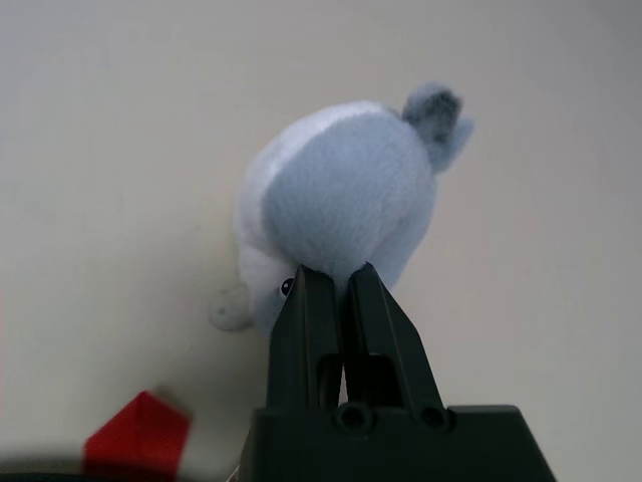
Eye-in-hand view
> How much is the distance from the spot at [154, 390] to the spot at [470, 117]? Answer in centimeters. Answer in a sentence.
The vector from the spot at [154, 390] to the spot at [470, 117] has a length of 22.8 centimeters.
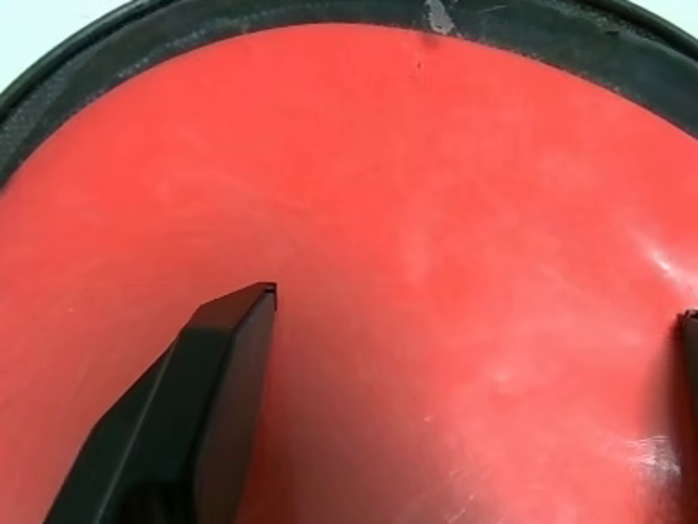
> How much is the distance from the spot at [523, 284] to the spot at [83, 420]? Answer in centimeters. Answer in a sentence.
The vector from the spot at [523, 284] to the spot at [83, 420] has a length of 8.1 centimeters.
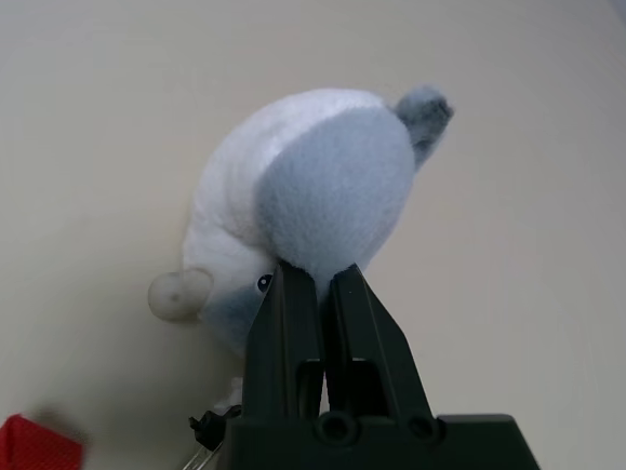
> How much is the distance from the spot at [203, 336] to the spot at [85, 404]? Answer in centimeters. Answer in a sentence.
The vector from the spot at [203, 336] to the spot at [85, 404] has a length of 4.7 centimeters.
